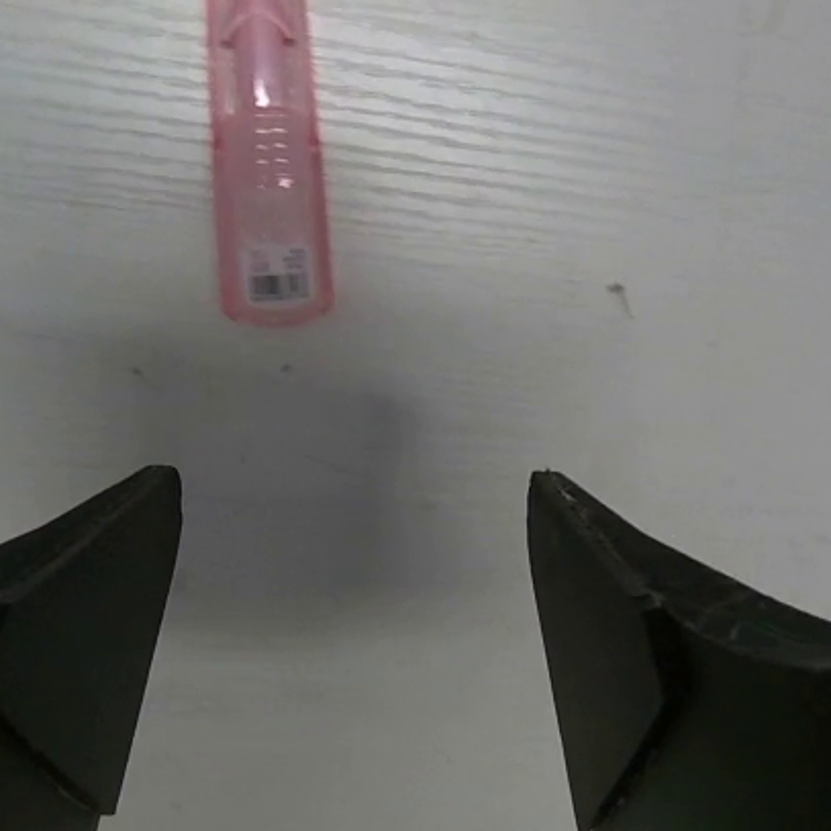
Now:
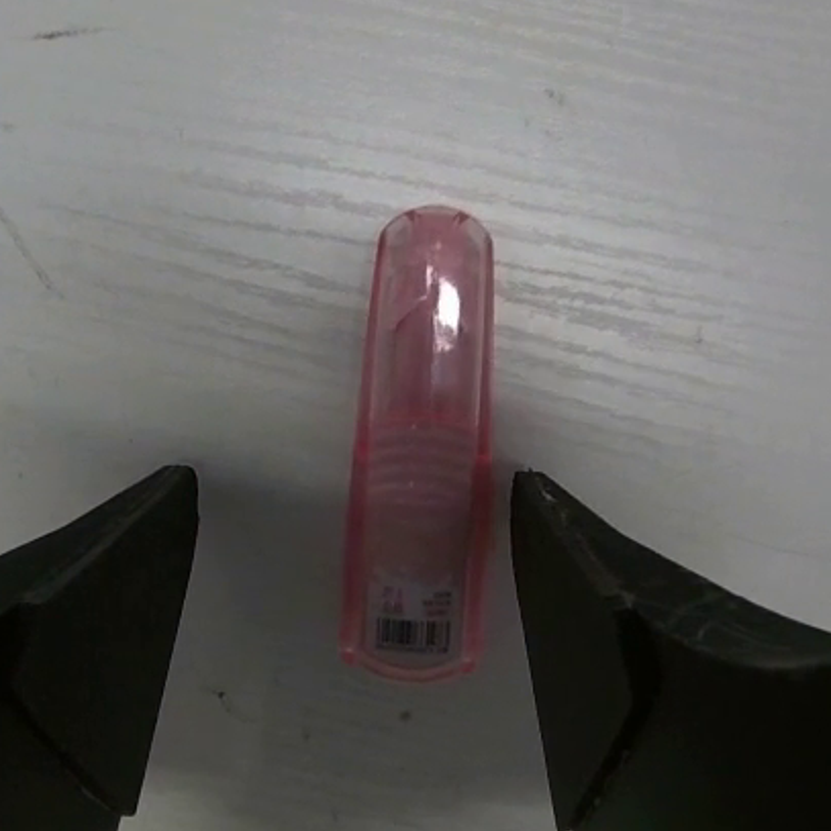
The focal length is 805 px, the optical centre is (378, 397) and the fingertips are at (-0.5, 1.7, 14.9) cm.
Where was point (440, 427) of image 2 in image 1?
[278, 119]
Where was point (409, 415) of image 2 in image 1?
[252, 112]
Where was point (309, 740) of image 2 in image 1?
[214, 398]
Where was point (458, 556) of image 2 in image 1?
[306, 220]
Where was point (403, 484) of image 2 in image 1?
[255, 169]
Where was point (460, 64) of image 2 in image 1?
out of view
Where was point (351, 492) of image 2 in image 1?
[214, 181]
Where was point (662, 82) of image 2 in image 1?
out of view
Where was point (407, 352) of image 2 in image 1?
[243, 61]
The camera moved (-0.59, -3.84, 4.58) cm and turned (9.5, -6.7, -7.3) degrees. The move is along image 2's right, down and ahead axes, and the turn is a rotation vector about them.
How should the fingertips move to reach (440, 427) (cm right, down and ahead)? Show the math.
Same point in image 1: (278, 119)
Lens distortion: small
Without the rotation = (278, 119) rotated by (-9.5, 6.7, 7.3) degrees = (401, 258)
Disparity in y = 258 - 427 = -169 px
Pixels from centre = 258 - 397 = -139 px
Depth = (focal length * move down - pixels from centre * move ahead) / disparity = (805 * (-3.84) - (-139) * 4.58) / (-169) = (-3091.2 - (-636.62)) / (-169) = -2454.58 / (-169) = 14.5 cm
Right of the camera = (x - centre x) * depth / focal length = (440 - 378) * 14.5 / 805 = 1.1 cm
Down from the camera = (y - centre y) * depth / focal length = (427 - 397) * 14.5 / 805 = 0.5 cm
From the fingertips = (right, down, depth) - fingertips = (1.1, 0.5, 14.5) - (-0.5, 1.7, 14.9) = (1.6, -1.2, -0.4) cm
Is that point where the fingertips would close? maybe
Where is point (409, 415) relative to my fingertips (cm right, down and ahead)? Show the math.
Same point in image 1: (252, 112)
Lens distortion: small
Without the rotation = (252, 112) rotated by (-9.5, 6.7, 7.3) degrees = (377, 250)
Disparity in y = 250 - 415 = -165 px
Pixels from centre = 250 - 397 = -147 px
Depth = (focal length * move down - pixels from centre * move ahead) / disparity = (805 * (-3.84) - (-147) * 4.58) / (-165) = (-3091.2 - (-673.26)) / (-165) = -2417.94 / (-165) = 14.7 cm
Right of the camera = (x - centre x) * depth / focal length = (409 - 378) * 14.7 / 805 = 0.6 cm
Down from the camera = (y - centre y) * depth / focal length = (415 - 397) * 14.7 / 805 = 0.3 cm
From the fingertips = (right, down, depth) - fingertips = (0.6, 0.3, 14.7) - (-0.5, 1.7, 14.9) = (1.1, -1.4, -0.2) cm
Is that point where the fingertips would close? maybe
